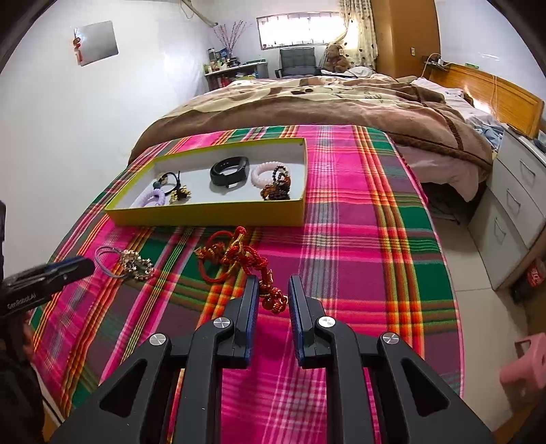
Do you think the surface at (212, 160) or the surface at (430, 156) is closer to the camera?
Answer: surface at (212, 160)
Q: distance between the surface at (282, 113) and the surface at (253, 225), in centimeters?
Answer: 65.4
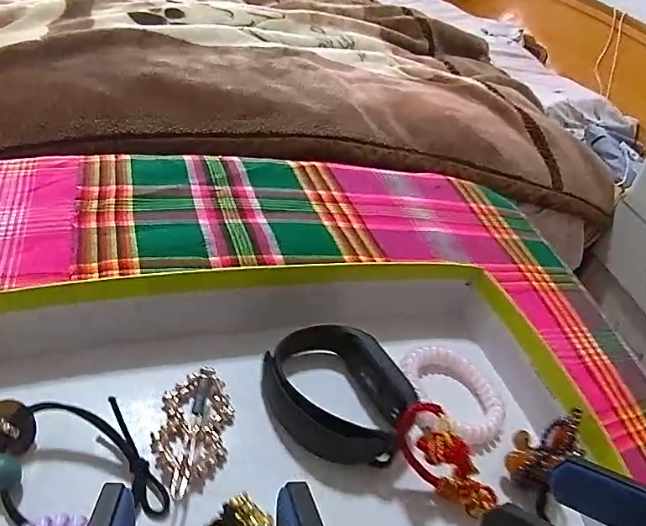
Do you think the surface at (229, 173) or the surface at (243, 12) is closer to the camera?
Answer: surface at (229, 173)
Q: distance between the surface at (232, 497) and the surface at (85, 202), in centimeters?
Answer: 19.3
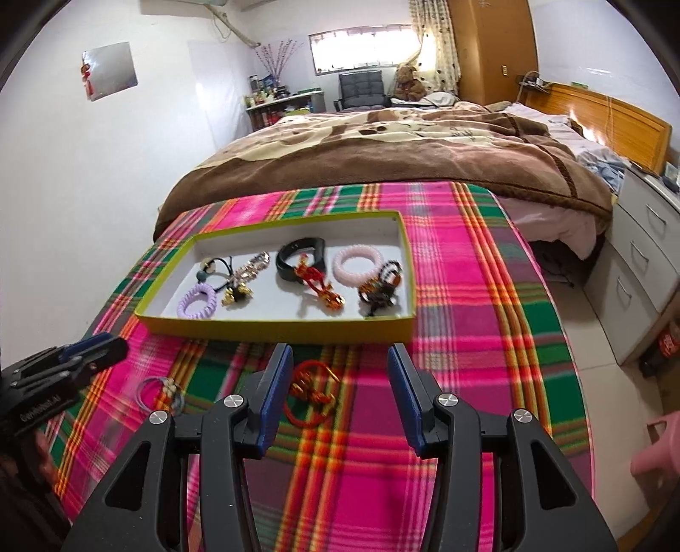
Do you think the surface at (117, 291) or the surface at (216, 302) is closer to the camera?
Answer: surface at (216, 302)
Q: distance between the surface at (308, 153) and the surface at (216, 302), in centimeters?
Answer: 69.2
